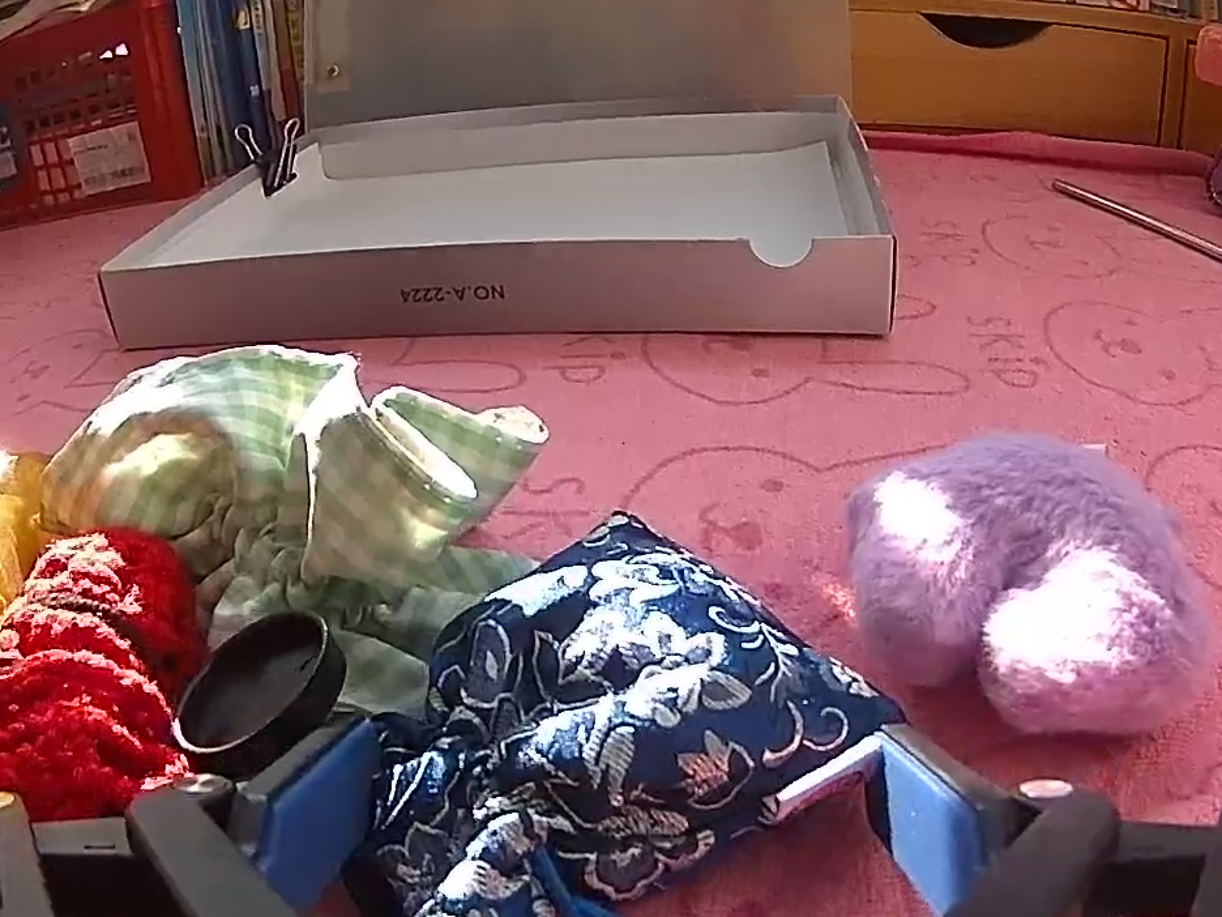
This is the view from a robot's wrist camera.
For a 90 millimeters opening, is the dark blue flowered pouch narrow enough? Reply YES or NO. YES
The open silver box is how far from the camera? roughly 323 millimeters
Quick check: how far is the purple fuzzy toy at (x=1016, y=575) from the green checked cloth at (x=285, y=470)? roughly 145 millimeters
Of the purple fuzzy toy and the small black lid, which is a longer way from the camera? the purple fuzzy toy
Work out how far the green checked cloth is from the camera's viewpoint. roughly 188 millimeters
What distance is the dark blue flowered pouch from the camera at? roughly 151 millimeters
